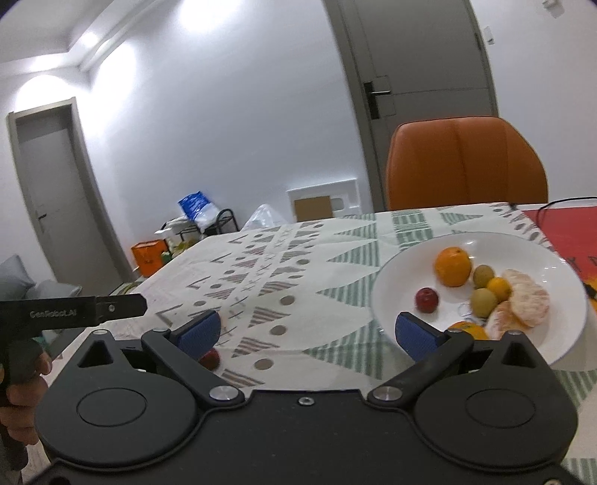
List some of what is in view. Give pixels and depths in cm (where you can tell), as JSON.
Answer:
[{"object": "stray red fruit", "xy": [210, 359]}, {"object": "plate", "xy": [403, 284], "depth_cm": 26.8}]

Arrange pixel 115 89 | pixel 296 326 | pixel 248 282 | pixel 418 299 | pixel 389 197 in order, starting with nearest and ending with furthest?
pixel 418 299
pixel 296 326
pixel 248 282
pixel 389 197
pixel 115 89

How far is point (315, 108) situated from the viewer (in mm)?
1551

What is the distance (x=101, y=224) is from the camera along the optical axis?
7.201 feet

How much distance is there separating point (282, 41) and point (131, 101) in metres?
1.422

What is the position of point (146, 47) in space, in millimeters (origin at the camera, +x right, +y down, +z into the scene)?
(-1317, -1630, 1559)

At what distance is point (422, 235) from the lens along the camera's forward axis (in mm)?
382

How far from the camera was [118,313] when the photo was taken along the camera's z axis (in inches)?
6.89

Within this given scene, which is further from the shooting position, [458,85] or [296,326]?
[458,85]

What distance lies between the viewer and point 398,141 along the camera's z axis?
0.667 m

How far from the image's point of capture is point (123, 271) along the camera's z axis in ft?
7.906

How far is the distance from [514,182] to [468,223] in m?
0.403

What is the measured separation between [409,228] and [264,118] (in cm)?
153.8

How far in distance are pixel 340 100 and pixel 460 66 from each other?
77.6cm

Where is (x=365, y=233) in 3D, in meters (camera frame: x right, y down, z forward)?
(0.093, -0.021, 0.439)

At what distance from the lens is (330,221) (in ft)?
1.777

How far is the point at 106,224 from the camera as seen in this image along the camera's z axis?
7.179 ft

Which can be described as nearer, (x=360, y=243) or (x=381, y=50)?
(x=360, y=243)
